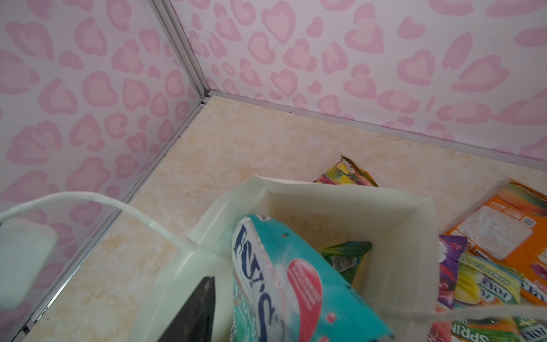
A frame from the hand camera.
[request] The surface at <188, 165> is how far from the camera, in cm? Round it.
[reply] 53 cm
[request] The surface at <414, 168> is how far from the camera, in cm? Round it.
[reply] 43 cm
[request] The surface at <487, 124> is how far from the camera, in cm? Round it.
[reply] 41 cm
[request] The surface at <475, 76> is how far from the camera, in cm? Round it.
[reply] 36 cm
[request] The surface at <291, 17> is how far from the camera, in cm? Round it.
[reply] 41 cm
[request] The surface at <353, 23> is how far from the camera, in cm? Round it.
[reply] 38 cm
